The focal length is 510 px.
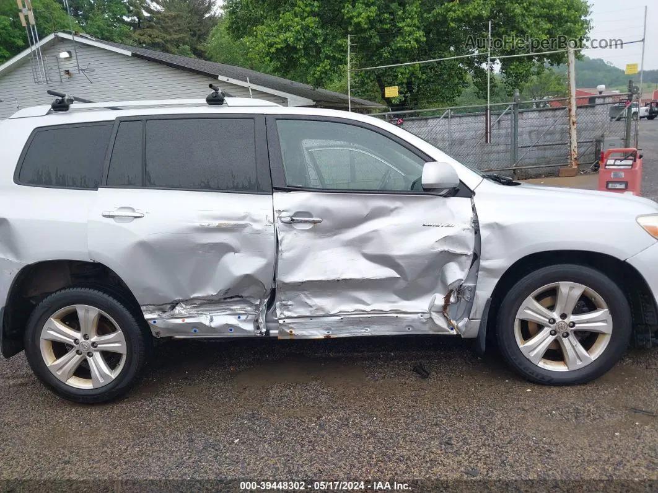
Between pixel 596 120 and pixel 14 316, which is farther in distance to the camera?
pixel 596 120

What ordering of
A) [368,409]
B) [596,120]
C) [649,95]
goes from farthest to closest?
[649,95], [596,120], [368,409]

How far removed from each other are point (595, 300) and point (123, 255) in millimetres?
3028

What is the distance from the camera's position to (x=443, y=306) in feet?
10.9

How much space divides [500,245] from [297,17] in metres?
16.4

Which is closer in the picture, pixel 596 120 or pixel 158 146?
pixel 158 146

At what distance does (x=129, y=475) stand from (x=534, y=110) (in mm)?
12837

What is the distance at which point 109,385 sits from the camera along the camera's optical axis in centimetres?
340

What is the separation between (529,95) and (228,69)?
4812 cm

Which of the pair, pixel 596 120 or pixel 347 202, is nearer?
pixel 347 202

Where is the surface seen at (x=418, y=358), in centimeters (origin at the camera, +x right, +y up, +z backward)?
(69, -86, -394)

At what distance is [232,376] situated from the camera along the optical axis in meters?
3.79

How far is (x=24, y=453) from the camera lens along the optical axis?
2.97 metres

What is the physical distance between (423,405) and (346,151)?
1.73m

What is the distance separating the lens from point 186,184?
3379mm

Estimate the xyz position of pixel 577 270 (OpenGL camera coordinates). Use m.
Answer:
(1.57, -0.15, -3.24)

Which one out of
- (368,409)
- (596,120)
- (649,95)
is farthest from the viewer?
(649,95)

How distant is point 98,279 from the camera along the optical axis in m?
3.53

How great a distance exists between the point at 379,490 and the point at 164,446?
1.28 m

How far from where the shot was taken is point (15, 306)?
11.4 ft

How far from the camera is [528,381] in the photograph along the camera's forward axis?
11.2ft

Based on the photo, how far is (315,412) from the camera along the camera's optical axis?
3223mm

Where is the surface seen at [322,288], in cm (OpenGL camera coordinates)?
(-4, -27, -330)
